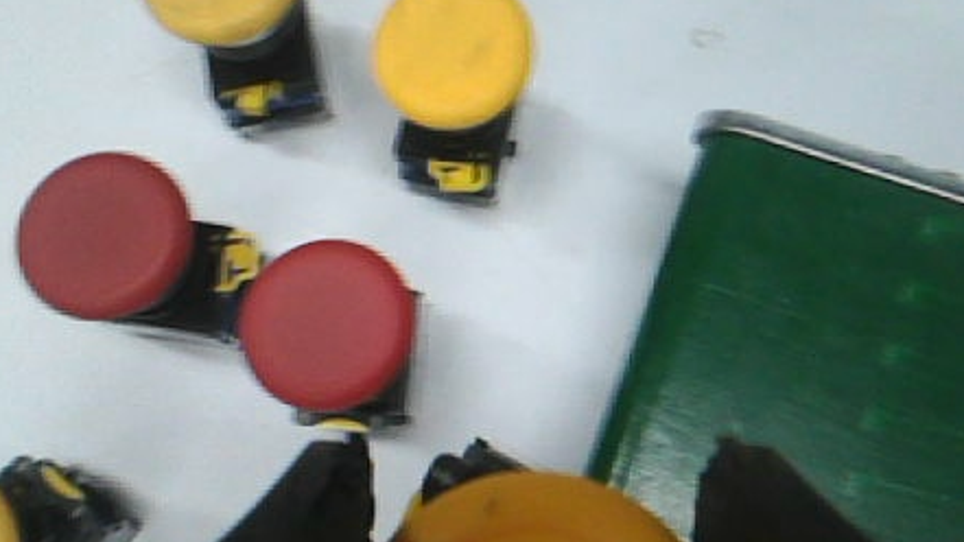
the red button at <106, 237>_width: 3.8 cm.
